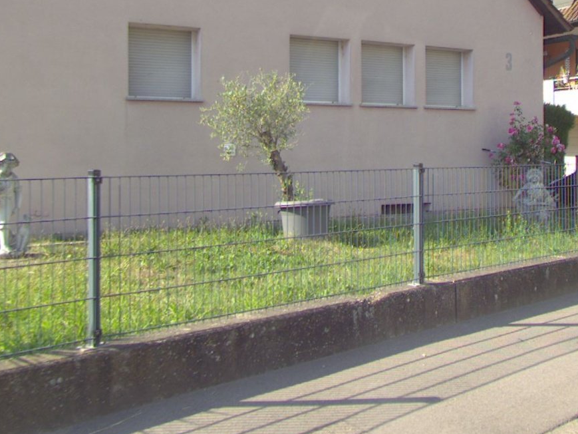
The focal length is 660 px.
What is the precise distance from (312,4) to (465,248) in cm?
433

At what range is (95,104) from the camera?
8.41 meters

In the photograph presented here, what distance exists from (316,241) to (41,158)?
11.9 ft

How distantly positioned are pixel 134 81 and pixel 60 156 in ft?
4.62

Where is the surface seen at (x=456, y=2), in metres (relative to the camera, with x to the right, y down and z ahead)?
(2.80, -3.45, 10.70)

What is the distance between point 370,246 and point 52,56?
4510 millimetres

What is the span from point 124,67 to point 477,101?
5.96 m

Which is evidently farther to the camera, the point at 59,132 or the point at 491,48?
the point at 491,48

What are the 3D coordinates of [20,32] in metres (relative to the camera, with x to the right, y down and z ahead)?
(-3.29, -2.17, 7.95)

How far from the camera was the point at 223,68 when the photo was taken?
9.08 metres

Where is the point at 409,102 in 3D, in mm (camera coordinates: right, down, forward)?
(1984, -1807, 10745)

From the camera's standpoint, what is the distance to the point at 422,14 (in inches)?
410

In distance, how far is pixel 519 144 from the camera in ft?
35.3

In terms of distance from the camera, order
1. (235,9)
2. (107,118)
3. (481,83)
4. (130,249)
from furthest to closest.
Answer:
(481,83) > (235,9) > (107,118) > (130,249)

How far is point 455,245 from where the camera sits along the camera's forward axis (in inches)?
295

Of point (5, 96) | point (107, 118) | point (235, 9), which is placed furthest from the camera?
point (235, 9)

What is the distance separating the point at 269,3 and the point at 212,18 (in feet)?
2.94

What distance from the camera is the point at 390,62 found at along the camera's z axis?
10546 mm

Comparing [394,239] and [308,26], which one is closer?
[394,239]

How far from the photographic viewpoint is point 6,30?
25.8 feet

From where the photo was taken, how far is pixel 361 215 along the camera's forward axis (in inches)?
402

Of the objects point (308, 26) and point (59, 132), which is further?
point (308, 26)

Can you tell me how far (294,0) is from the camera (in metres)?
9.43
